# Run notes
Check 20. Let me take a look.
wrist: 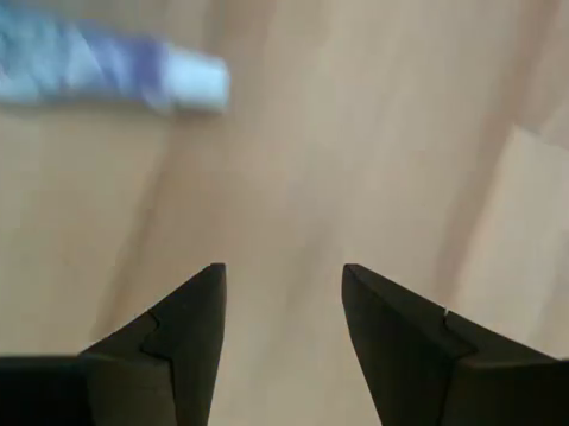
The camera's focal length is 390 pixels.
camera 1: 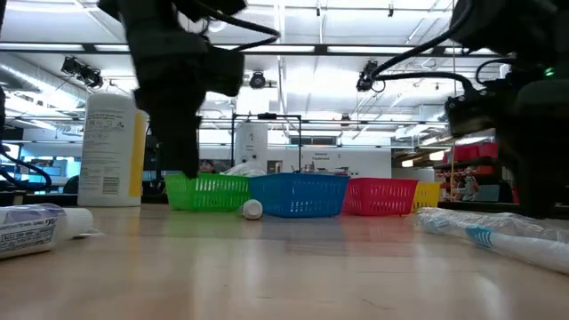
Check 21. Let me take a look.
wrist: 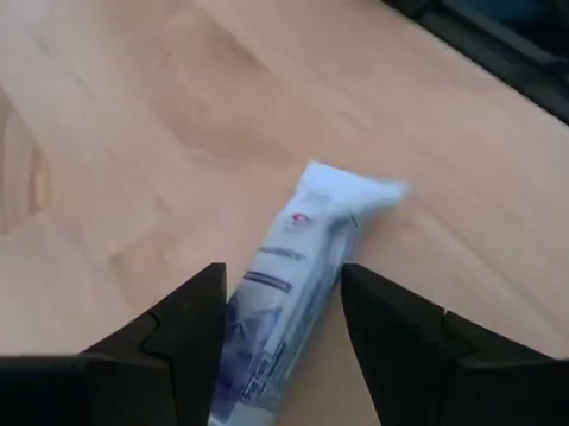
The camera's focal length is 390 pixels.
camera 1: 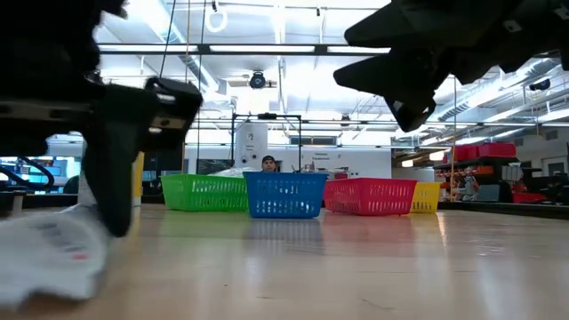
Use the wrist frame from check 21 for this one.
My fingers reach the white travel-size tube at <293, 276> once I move 0.001 metres to the right, 0.005 metres up and 0.004 metres back.
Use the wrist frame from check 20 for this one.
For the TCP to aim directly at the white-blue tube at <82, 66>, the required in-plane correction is 0.067 metres to the left and 0.059 metres up.
